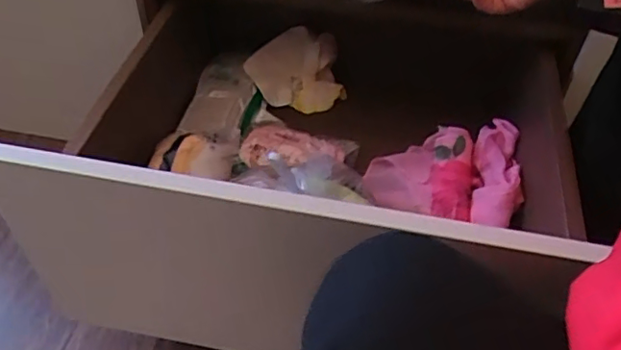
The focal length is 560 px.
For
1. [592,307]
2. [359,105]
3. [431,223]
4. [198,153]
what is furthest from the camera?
[359,105]

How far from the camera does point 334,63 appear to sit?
864 millimetres

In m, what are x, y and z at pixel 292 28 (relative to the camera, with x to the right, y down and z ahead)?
(-0.028, -0.228, 0.869)

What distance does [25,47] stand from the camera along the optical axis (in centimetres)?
101.5

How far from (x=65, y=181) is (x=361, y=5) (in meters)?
0.397

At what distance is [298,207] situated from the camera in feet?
1.461

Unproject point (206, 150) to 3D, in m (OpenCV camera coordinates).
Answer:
(-0.131, -0.031, 0.708)

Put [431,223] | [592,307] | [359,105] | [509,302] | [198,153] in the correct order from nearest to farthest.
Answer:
[592,307]
[509,302]
[431,223]
[198,153]
[359,105]

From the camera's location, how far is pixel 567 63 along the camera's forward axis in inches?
27.77

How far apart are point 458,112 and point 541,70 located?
0.511ft

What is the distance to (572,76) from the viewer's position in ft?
2.331

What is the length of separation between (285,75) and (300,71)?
0.025m

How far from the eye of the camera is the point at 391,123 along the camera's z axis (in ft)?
2.829

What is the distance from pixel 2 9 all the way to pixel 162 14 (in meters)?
0.347

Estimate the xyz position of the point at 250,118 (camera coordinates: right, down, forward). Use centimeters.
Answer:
(-8.9, -8.3, 83.1)

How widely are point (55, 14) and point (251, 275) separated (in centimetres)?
64.5

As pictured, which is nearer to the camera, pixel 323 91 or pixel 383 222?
pixel 383 222

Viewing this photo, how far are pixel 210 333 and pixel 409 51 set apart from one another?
1.470ft

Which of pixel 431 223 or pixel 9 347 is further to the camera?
pixel 9 347

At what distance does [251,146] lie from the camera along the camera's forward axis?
794mm

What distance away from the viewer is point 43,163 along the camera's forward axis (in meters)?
0.475

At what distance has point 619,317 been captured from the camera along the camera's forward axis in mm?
258

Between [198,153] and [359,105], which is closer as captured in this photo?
[198,153]
